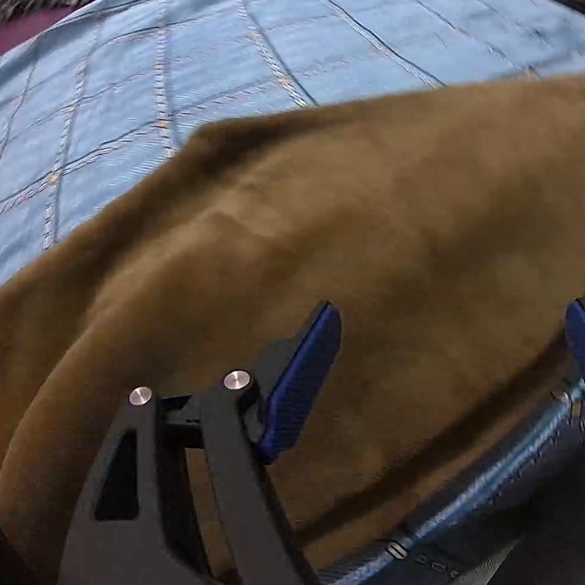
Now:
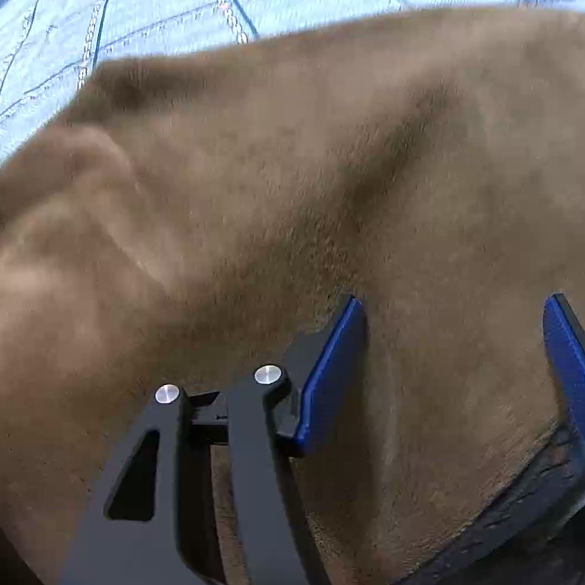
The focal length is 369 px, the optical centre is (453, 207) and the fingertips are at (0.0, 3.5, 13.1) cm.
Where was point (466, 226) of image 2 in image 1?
[502, 250]
